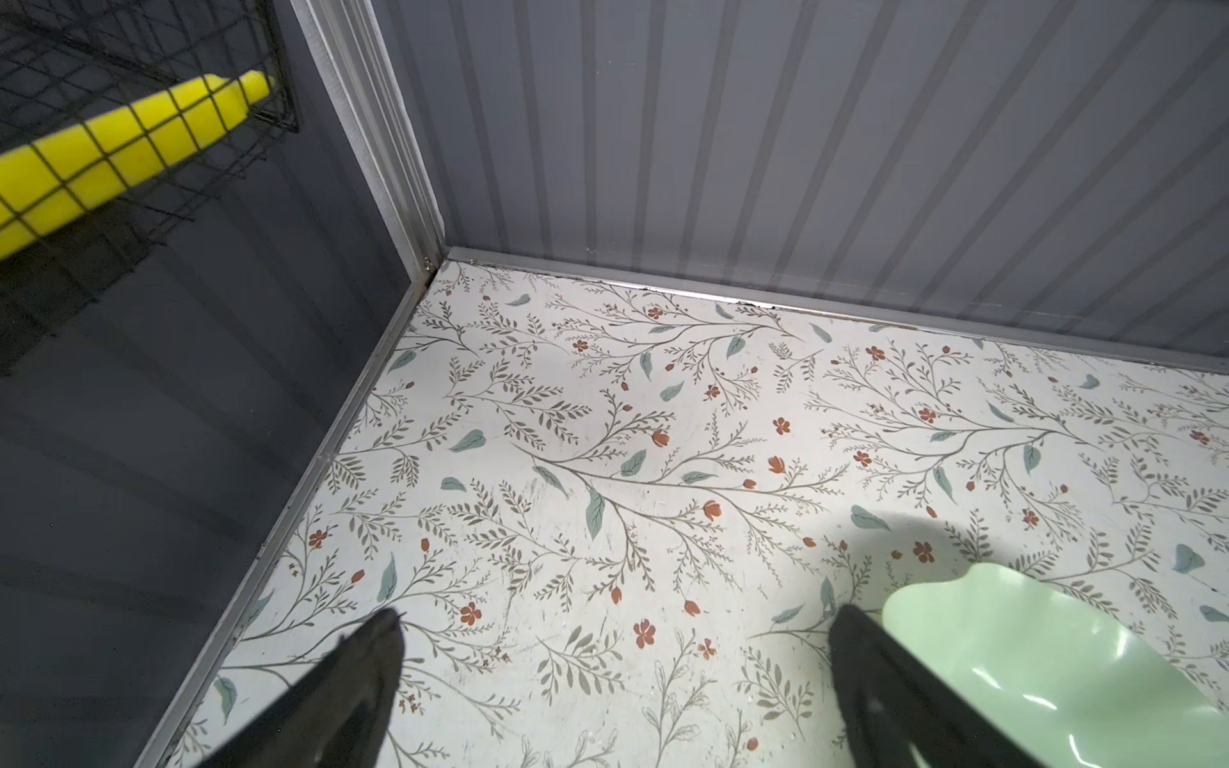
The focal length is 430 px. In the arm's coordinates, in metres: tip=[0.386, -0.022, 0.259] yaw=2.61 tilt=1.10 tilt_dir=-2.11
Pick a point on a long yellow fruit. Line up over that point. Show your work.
Long yellow fruit: pixel (155, 132)
Going straight down, the gripper lands at: (604, 697)
Gap right in the picture ≈ -0.135 m
Gap up in the picture ≈ 0.119 m
Picture right, in the arm's axes = (cos(yaw), sin(yaw)) = (cos(2.61), sin(2.61)) = (-0.862, 0.507)
Picture up, in the arm's axes = (-sin(yaw), cos(yaw)) = (-0.507, -0.862)
Move = gap right * picture right + gap up * picture up = -0.135 * (-0.862, 0.507) + 0.119 * (-0.507, -0.862) = (0.056, -0.171) m
Target = tip + move = (0.386, -0.022) + (0.056, -0.171) = (0.442, -0.193) m
Length of the move = sqrt(0.056^2 + (-0.171)^2) = 0.180 m
Already lined up (within 0.02 m)? 0.180 >= 0.02, so no
